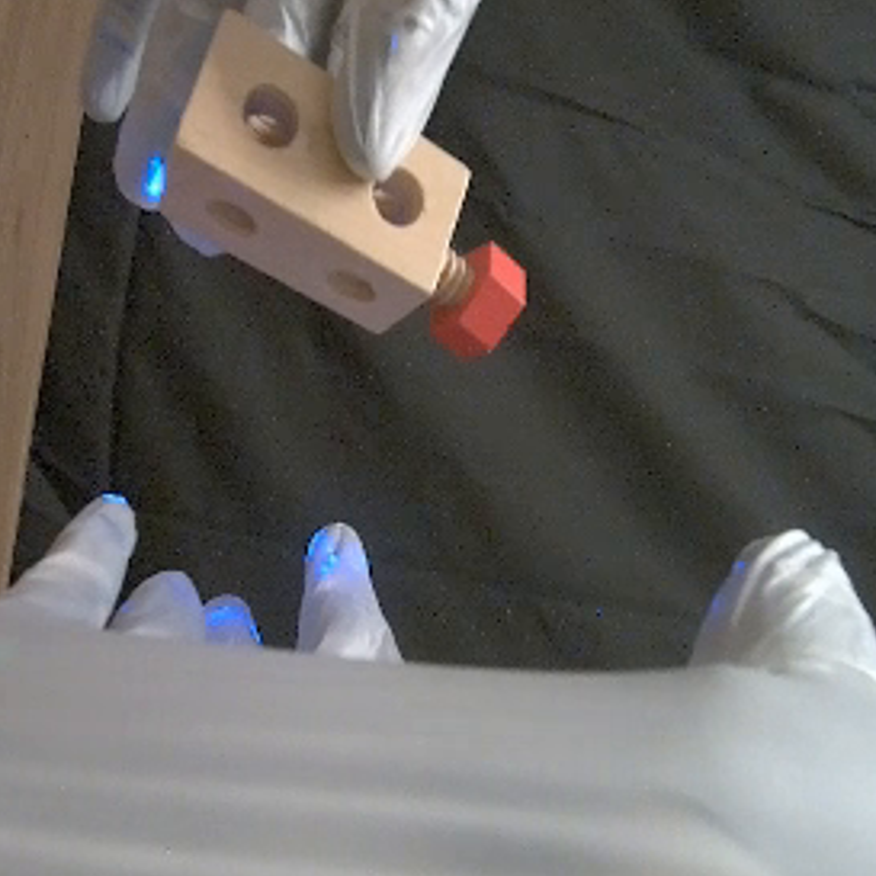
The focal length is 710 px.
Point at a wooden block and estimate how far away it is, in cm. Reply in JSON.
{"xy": [338, 232], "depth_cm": 14.7}
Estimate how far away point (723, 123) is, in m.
0.605
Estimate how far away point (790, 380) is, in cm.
62.9
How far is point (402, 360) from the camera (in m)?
0.583
